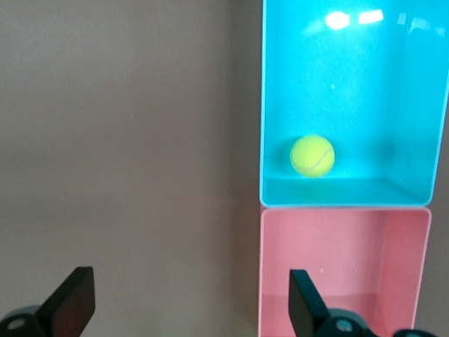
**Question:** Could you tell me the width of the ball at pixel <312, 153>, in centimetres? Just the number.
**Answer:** 6

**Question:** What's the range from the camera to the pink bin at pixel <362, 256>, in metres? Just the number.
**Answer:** 0.59

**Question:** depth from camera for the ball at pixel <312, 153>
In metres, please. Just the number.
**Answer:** 0.49

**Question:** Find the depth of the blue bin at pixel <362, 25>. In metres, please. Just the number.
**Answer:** 0.50

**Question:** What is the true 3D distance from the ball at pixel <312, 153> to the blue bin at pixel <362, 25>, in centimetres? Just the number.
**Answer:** 21

